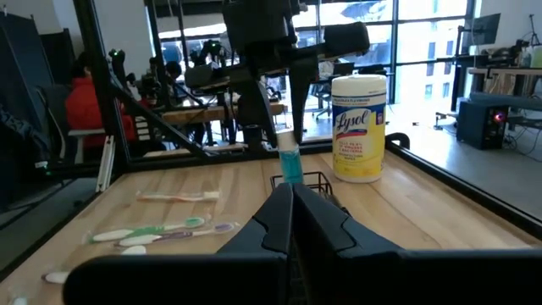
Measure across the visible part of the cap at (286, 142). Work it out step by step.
Real size ≈ 2.2 cm
Edge pixels: (285, 129), (288, 150)
Apparent size = √((288 - 285)² + (150 - 129)²) = 21 px
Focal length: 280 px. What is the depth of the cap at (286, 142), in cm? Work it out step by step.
Depth = focal length × real size / apparent size = 280 × 2.2 / 21 = 29.3 cm
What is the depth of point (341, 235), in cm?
6.5
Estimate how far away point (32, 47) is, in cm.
294.5
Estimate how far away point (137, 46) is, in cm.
342.2
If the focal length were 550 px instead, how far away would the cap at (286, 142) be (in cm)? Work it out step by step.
Depth = focal length × real size / apparent size = 550 × 2.2 / 21 = 57.6 cm
